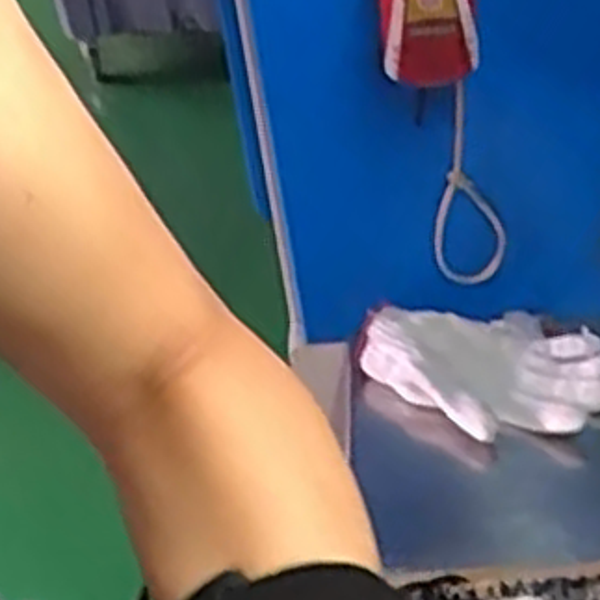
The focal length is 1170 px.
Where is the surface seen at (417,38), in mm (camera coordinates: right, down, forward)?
(79, -176, 786)

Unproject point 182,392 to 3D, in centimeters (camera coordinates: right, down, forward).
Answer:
(-3.8, 3.0, 38.8)

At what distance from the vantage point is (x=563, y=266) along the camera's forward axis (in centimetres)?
95.8

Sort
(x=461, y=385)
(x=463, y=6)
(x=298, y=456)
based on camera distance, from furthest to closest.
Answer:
(x=461, y=385)
(x=463, y=6)
(x=298, y=456)

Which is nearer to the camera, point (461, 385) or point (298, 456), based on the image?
point (298, 456)

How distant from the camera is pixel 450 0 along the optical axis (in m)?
0.77

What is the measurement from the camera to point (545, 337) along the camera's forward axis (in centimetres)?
93.7

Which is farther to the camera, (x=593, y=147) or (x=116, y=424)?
(x=593, y=147)

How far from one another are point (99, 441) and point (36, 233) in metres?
0.11

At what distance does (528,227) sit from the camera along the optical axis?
0.95 m

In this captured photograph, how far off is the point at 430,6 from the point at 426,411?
1.005 ft

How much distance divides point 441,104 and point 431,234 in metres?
0.12

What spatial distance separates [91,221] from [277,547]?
11.2 centimetres

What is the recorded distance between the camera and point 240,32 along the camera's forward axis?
0.91m

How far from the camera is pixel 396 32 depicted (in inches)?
31.18

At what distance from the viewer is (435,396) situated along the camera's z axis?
888 mm

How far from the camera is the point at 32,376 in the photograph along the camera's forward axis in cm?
39.8

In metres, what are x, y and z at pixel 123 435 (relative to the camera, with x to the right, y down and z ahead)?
(-0.059, 0.046, 0.399)

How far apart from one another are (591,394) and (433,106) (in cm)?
25.1

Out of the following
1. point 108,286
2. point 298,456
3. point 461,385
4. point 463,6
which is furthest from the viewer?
point 461,385

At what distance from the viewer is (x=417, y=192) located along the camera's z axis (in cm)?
94.8

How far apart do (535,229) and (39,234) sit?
68.3cm

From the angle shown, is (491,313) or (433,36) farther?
(491,313)
